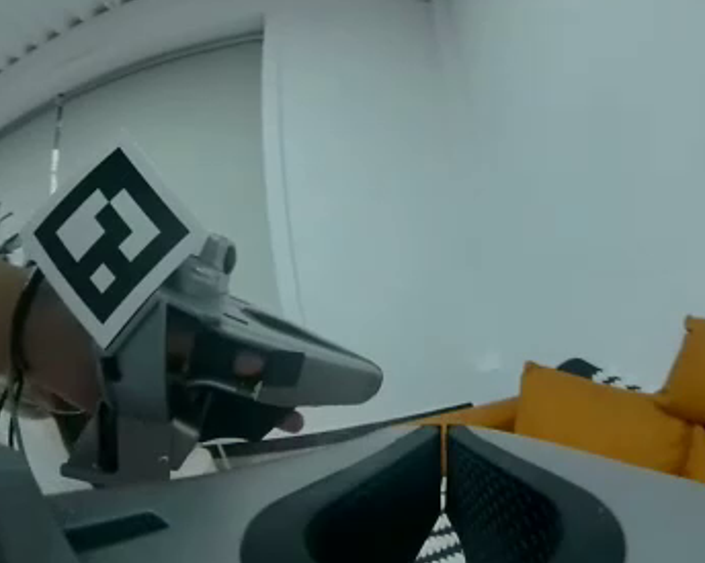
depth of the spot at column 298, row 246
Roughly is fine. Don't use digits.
One hundred seventy-one centimetres
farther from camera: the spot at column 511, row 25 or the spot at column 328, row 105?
The spot at column 328, row 105
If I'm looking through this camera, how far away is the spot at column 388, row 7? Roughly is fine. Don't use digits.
One hundred fifty-three centimetres
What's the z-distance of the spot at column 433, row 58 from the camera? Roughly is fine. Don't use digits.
One hundred fifty-three centimetres
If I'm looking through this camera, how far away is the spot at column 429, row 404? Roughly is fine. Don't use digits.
One hundred sixty-nine centimetres
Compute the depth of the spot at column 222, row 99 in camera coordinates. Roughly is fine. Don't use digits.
One hundred eighty-one centimetres
